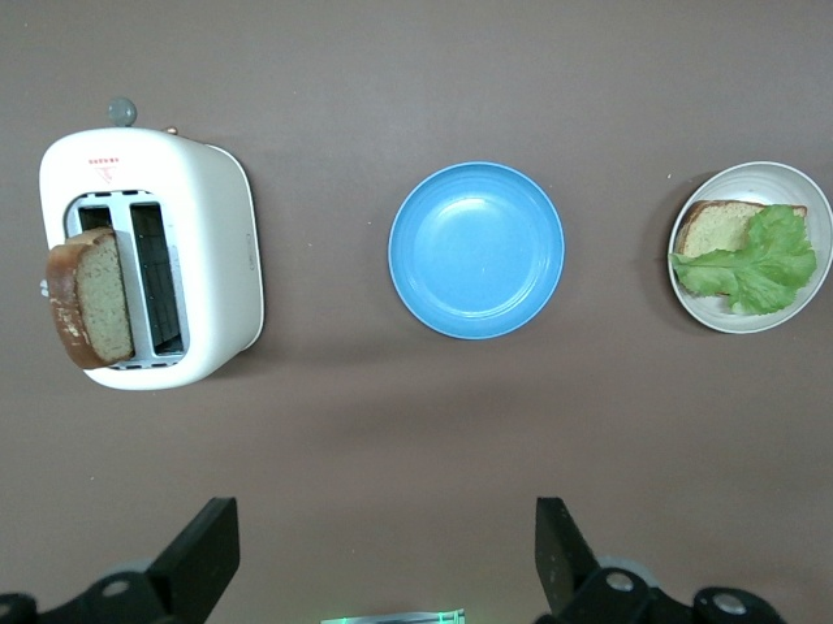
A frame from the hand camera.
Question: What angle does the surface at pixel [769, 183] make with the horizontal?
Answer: 18 degrees

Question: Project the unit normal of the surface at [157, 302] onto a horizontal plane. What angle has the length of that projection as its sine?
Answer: 88 degrees

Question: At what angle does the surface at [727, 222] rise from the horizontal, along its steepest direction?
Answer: 2 degrees

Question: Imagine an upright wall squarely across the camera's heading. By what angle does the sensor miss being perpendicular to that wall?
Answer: 11 degrees

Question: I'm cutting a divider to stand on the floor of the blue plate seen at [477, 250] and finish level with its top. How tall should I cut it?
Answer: 1.6 centimetres

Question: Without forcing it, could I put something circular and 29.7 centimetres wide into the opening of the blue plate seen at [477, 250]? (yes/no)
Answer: no

